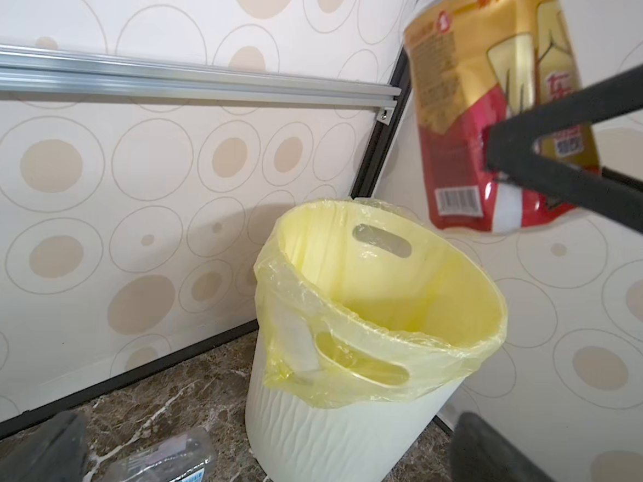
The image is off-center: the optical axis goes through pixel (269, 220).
- Taking the camera as the origin, where is the bottle? Express it as x, y, z in metres along x right, y up, z forward.
= (0.084, 0.056, 0.141)
